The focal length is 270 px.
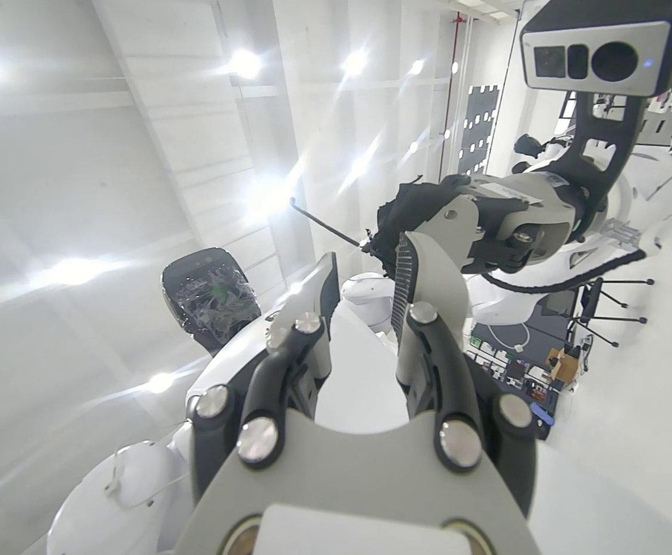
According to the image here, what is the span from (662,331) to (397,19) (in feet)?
19.004

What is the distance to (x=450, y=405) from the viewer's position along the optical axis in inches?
2.50

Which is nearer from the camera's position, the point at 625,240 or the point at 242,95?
the point at 625,240

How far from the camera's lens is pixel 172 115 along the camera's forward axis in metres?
3.085

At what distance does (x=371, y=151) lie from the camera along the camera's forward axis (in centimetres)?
502.9

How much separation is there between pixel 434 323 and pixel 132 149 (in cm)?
388.3

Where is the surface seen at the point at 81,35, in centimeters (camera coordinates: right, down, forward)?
(-230.4, -220.9, 243.2)

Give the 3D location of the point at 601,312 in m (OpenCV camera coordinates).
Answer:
(3.141, 0.409, 2.873)

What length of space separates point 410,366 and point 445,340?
16 mm

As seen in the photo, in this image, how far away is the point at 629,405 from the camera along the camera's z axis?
6.575 feet

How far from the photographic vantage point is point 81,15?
2377 mm

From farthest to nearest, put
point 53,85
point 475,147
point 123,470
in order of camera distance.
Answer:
point 475,147, point 53,85, point 123,470

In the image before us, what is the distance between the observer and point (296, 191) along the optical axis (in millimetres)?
4479

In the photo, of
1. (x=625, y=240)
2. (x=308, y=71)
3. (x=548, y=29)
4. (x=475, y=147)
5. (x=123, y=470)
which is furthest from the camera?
(x=475, y=147)

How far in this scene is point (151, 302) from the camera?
3.586 metres

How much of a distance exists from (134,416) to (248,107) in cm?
428.5

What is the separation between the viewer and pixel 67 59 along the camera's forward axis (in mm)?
2445

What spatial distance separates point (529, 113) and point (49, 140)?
306.26 inches

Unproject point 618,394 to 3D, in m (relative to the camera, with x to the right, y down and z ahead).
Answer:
(2.538, 1.038, 2.239)

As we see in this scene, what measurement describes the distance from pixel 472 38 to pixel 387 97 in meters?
3.117

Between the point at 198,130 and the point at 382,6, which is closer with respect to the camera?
the point at 198,130

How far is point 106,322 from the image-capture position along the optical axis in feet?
11.064

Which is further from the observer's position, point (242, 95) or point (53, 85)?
point (242, 95)
